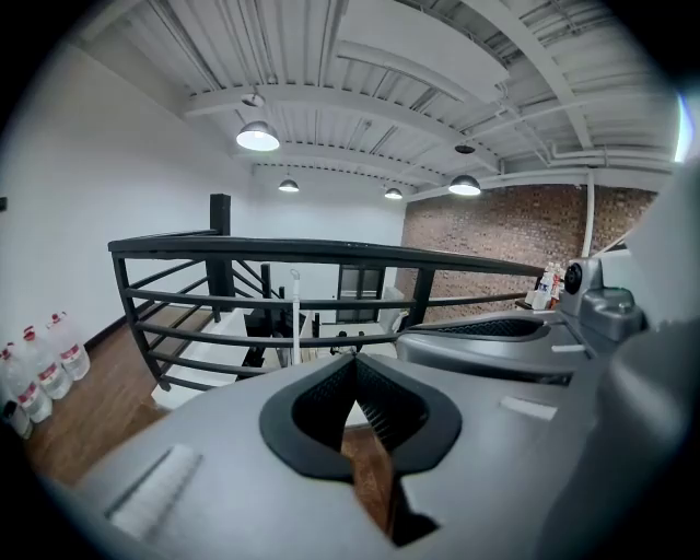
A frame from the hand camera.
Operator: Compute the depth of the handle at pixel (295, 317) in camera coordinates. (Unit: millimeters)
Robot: 576 mm
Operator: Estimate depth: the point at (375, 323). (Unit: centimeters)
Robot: 732.4 cm
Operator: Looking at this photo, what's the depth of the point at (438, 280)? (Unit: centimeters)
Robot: 447.8 cm
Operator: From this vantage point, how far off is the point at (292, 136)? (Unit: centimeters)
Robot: 279.7 cm
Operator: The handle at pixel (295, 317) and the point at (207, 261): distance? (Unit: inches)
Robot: 49.5 in
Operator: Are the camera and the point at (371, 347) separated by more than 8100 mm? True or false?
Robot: false
